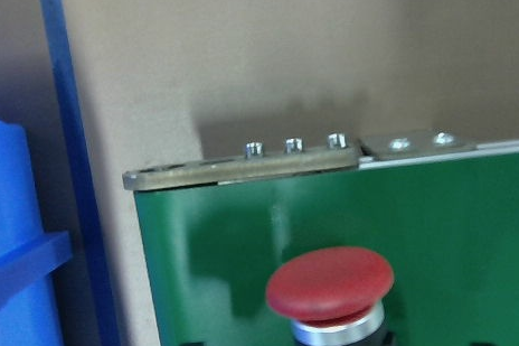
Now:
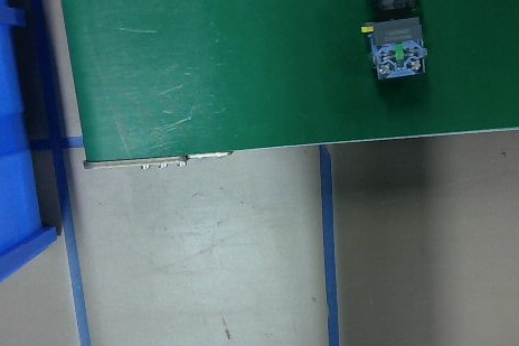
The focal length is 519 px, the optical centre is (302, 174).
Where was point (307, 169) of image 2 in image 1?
out of view
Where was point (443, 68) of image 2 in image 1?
out of view
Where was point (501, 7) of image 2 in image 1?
out of view
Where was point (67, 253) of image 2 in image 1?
out of view
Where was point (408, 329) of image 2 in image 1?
out of view
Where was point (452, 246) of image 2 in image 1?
out of view
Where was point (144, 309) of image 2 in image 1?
out of view
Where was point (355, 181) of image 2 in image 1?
out of view
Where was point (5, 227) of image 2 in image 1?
out of view
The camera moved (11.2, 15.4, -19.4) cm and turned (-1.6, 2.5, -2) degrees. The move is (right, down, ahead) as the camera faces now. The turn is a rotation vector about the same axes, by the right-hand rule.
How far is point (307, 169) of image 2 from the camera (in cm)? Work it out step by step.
Same point in image 1: out of view, so can't triangulate
Depth by eye: about 46.9 cm
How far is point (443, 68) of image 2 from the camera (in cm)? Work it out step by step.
Same point in image 1: out of view, so can't triangulate
Depth by eye: about 38.5 cm
